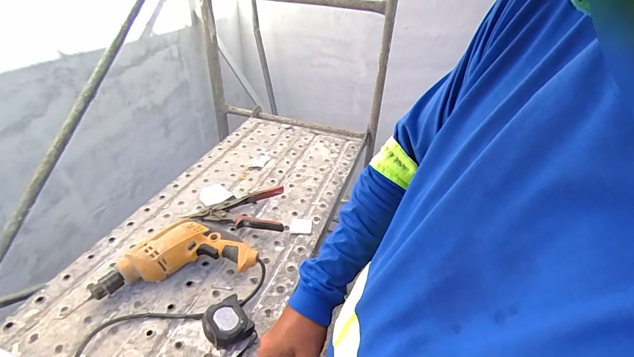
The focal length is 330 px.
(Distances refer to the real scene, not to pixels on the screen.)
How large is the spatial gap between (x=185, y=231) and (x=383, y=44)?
2.367 ft

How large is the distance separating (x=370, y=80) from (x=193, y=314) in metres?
1.211

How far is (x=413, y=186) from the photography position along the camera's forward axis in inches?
11.40

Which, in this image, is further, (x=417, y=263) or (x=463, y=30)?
(x=463, y=30)

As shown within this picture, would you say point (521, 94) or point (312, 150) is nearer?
point (521, 94)

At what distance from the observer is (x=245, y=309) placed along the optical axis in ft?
1.870

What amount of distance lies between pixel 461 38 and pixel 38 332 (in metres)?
1.524

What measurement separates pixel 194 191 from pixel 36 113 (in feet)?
1.245

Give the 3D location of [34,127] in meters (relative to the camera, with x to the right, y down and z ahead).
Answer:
(-0.639, -0.115, 0.750)

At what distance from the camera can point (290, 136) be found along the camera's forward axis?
1.092m

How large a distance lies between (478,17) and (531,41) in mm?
1298

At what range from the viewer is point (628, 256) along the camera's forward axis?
127mm

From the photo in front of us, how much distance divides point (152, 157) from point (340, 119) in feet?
2.743

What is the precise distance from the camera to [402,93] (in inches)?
54.69

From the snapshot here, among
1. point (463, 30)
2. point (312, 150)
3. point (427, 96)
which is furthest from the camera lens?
point (463, 30)

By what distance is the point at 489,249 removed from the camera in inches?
7.50

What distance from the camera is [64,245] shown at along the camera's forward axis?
2.959 feet

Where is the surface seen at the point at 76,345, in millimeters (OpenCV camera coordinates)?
(-365, 253, 505)

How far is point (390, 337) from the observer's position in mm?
244

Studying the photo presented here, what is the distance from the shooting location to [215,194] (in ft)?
2.660

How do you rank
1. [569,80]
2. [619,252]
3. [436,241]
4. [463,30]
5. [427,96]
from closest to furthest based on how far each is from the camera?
1. [619,252]
2. [569,80]
3. [436,241]
4. [427,96]
5. [463,30]

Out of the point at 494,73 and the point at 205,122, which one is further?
the point at 205,122

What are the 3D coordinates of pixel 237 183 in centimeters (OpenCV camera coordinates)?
(-20.9, 1.4, 87.7)
